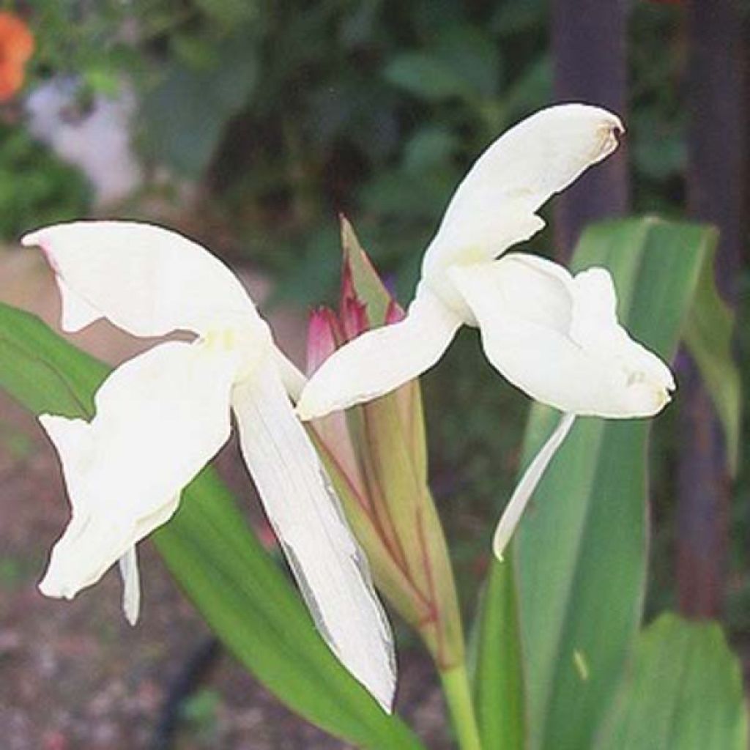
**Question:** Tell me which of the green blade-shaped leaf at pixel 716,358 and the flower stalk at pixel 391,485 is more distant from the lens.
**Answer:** green blade-shaped leaf

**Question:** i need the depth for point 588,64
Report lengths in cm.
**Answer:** 60.6

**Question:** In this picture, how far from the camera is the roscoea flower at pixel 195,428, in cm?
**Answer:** 37.4

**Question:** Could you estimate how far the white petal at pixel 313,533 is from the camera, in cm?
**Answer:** 38.4

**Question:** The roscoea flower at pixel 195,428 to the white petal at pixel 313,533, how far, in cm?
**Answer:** 2.6

